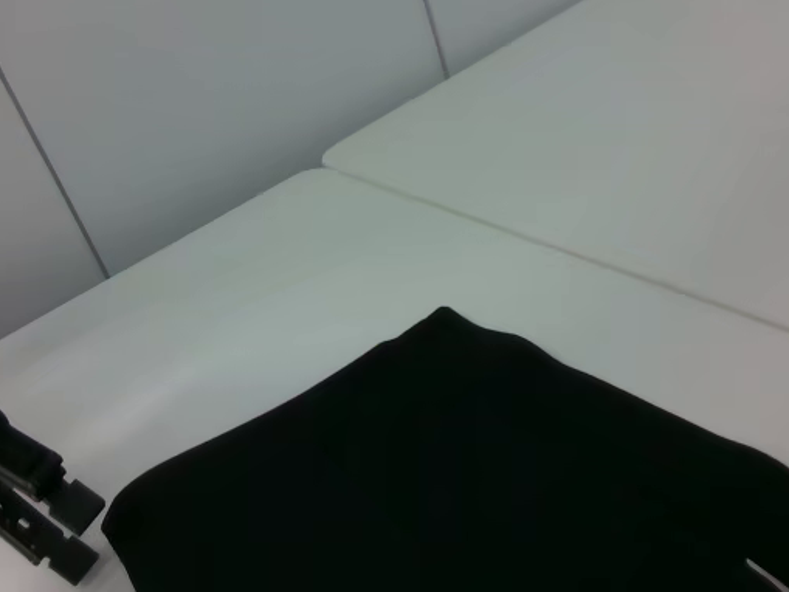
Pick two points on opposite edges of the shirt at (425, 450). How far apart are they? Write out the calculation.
Physical size: about 29.3 cm
Edges: (189, 450), (755, 450)
Size in pixels = 755 - 189 = 566 px
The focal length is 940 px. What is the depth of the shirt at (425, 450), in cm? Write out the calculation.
Distance from the camera = focal length * physical size / size in pixels = 940 * 29.3 / 566 = 48.7 cm
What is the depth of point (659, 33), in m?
0.839
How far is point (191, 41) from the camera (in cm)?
82.5
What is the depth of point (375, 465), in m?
0.471
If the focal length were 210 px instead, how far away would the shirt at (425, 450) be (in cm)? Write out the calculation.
Distance from the camera = focal length * physical size / size in pixels = 210 * 29.3 / 566 = 10.9 cm
